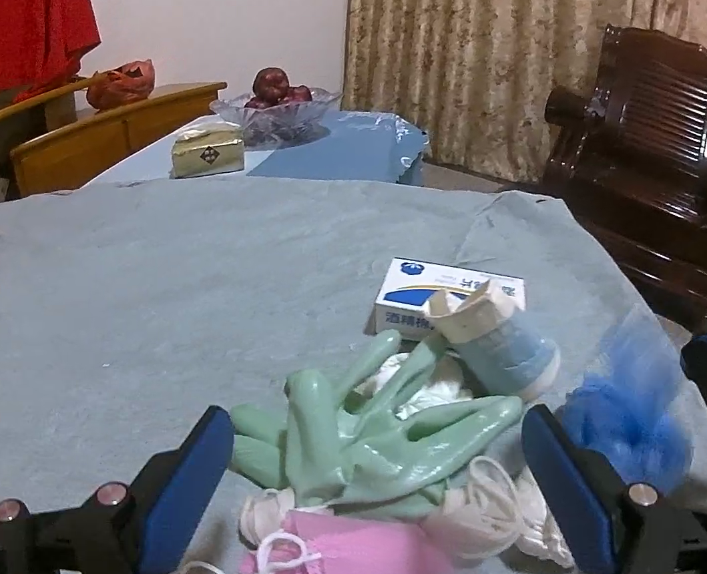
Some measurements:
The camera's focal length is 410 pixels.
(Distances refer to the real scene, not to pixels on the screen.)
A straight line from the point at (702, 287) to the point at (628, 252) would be 28.7 centimeters long.
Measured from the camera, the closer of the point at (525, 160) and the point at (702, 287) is the point at (702, 287).
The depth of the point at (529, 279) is 35.5 centimeters.
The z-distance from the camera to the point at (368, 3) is 209.8 centimeters.
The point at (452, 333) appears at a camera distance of 20.7 centimeters.
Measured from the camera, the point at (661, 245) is 102.1 centimeters away.
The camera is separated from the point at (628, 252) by 110.1 centimeters.
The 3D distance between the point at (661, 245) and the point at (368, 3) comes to 213.1 centimeters.
